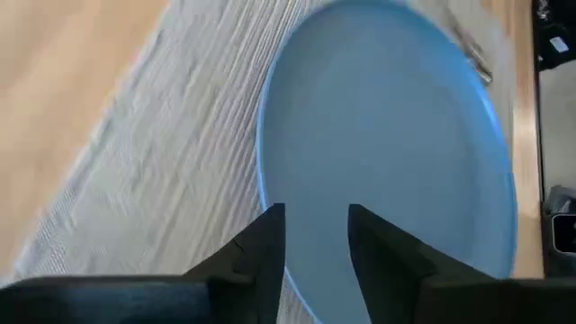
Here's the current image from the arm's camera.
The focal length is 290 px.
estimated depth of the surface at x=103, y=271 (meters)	0.124
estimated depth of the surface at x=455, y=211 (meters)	0.254
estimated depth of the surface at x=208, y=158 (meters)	0.156
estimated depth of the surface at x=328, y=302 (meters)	0.169
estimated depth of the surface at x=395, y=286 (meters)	0.068
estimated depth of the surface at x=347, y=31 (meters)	0.215
